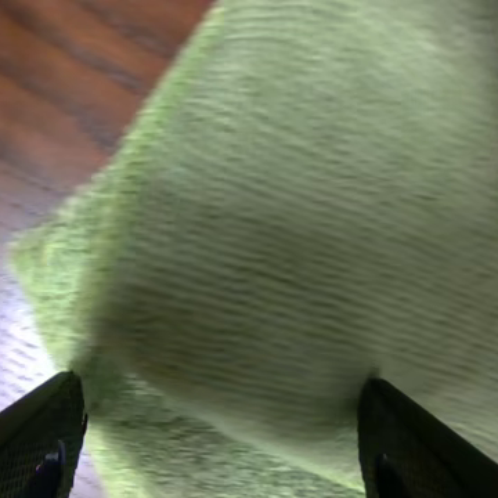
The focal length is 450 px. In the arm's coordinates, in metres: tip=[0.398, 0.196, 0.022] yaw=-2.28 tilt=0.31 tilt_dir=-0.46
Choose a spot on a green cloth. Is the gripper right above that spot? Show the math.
Green cloth: pixel (372, 206)
Spot straight below the gripper: (228, 362)
Gap right in the picture ≈ 0.037 m
Gap up in the picture ≈ 0.043 m
Picture right, in the arm's axes = (cos(yaw), sin(yaw)) = (cos(-2.28), sin(-2.28)) = (-0.651, -0.759)
Picture up, in the arm's axes = (-sin(yaw), cos(yaw)) = (0.759, -0.651)
Move = gap right · picture right + gap up · picture up = 0.037 · (-0.651, -0.759) + 0.043 · (0.759, -0.651) = (0.009, -0.056) m
Target = tip + move = (0.398, 0.196) + (0.009, -0.056) = (0.407, 0.140) m
Length of the move = √(0.009² + (-0.056)²) = 0.057 m
Lined up (within 0.02 m)? 0.057 ≥ 0.02, so no
